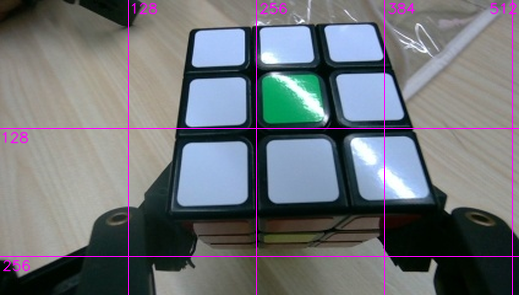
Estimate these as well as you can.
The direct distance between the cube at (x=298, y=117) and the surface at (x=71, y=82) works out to 20.4 centimeters.
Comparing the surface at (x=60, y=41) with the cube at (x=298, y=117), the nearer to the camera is the cube at (x=298, y=117).
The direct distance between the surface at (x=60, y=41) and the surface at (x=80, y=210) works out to 15.5 centimeters.
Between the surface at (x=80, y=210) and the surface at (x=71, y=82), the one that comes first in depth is the surface at (x=80, y=210).
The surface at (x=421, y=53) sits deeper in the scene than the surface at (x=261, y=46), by 14.5 centimeters.
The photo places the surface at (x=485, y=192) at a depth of 15.3 centimeters.
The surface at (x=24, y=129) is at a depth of 17.2 centimeters.
